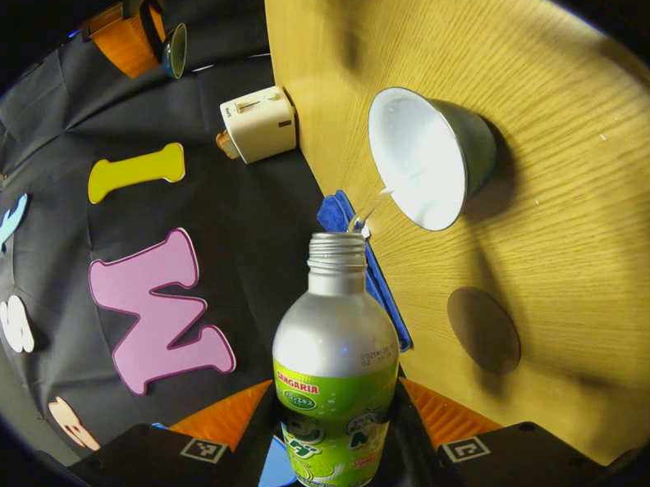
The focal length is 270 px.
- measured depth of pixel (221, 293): 507 mm
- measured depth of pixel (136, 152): 589 mm
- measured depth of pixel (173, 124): 627 mm
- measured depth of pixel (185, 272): 506 mm
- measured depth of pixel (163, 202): 559 mm
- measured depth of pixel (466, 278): 184 mm
